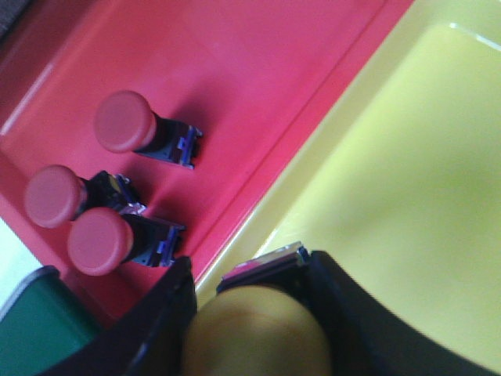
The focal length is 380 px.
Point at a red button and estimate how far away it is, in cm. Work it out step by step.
Position in the image: (102, 238)
Edges: (75, 265), (121, 218)
Apparent size = √((121 − 75)² + (265 − 218)²) = 66 px
Actual size ≈ 3.4 cm
Depth = focal length × actual size ÷ apparent size = 380 × 3.4 ÷ 66 = 19.6 cm
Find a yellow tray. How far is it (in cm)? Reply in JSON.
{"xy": [392, 187], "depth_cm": 24.2}
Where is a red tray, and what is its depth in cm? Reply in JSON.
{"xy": [251, 72], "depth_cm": 28.1}
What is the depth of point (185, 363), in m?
0.087
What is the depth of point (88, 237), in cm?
20.6
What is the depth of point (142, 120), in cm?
21.6
